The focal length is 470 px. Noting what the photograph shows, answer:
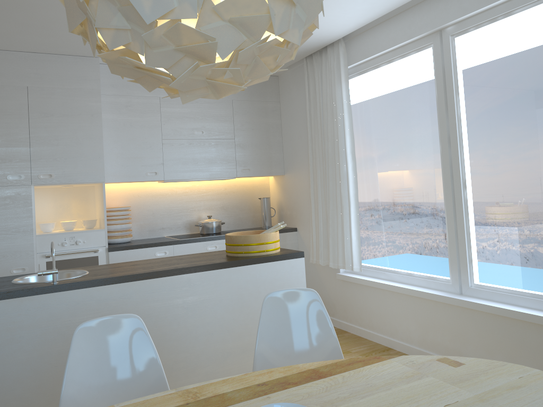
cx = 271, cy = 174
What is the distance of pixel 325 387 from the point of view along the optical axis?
1.49 m

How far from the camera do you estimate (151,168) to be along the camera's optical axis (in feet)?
15.4

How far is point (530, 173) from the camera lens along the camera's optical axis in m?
2.89

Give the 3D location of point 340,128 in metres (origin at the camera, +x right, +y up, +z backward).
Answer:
(0.64, 0.42, -4.32)

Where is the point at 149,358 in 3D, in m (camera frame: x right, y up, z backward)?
(-0.49, -0.75, -1.89)

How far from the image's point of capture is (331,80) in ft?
14.4

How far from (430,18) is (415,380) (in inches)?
107

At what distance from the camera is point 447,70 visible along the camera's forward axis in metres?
3.38

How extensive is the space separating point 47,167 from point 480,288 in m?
3.59

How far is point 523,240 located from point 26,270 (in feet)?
12.5

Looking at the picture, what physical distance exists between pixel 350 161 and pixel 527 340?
1.97m

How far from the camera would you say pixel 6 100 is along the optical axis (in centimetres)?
396

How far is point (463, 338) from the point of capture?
3.27 metres

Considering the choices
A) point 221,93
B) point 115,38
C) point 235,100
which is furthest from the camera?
point 235,100

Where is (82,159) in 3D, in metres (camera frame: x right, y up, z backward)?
(-1.70, 0.13, -4.21)

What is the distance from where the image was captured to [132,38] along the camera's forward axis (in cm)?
93

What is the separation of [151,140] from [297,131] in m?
1.55

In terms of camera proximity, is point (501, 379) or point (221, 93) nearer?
point (221, 93)

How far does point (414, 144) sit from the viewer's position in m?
3.73

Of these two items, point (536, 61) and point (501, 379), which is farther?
point (536, 61)

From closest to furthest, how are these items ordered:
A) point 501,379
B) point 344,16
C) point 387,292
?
point 501,379, point 344,16, point 387,292

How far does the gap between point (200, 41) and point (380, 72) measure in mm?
3367

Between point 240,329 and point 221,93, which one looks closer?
point 221,93
